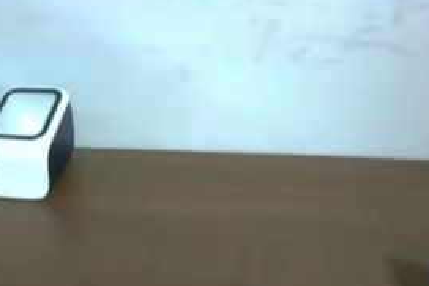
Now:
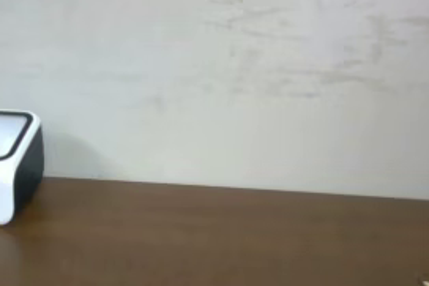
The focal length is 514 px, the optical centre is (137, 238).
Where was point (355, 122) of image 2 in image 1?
[376, 87]
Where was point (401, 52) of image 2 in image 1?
[423, 16]
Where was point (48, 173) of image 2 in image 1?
[77, 144]
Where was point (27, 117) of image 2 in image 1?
[57, 94]
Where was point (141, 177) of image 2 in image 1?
[166, 146]
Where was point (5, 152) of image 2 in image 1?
[38, 130]
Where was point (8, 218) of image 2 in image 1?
[44, 193]
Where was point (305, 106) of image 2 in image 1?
[326, 73]
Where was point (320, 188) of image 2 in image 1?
[341, 152]
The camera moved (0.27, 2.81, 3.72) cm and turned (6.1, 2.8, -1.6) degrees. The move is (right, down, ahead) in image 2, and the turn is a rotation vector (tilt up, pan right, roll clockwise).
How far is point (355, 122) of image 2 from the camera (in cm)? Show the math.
In image 1: (376, 87)
Lens distortion: small
With the camera's turn undone = (376, 87) rotated by (-6.1, -2.8, 1.6) degrees = (344, 153)
Disparity in y = 153 - 122 = 31 px
Pixels from centre = 153 - 238 = -85 px
Depth = (focal length × move down - pixels from centre × move ahead) / disparity = (514 × 2.81 - (-85) × 3.72) / 31 = (1444.34 - (-316.2)) / 31 = 1760.54 / 31 = 56.8 cm
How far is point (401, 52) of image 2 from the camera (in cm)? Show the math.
In image 1: (423, 16)
Lens distortion: small
With the camera's turn undone = (423, 16) rotated by (-6.1, -2.8, 1.6) degrees = (386, 90)
Disparity in y = 90 - 52 = 38 px
Pixels from centre = 90 - 238 = -148 px
Depth = (focal length × move down - pixels from centre × move ahead) / disparity = (514 × 2.81 - (-148) × 3.72) / 38 = (1444.34 - (-550.56)) / 38 = 1994.9 / 38 = 52.5 cm
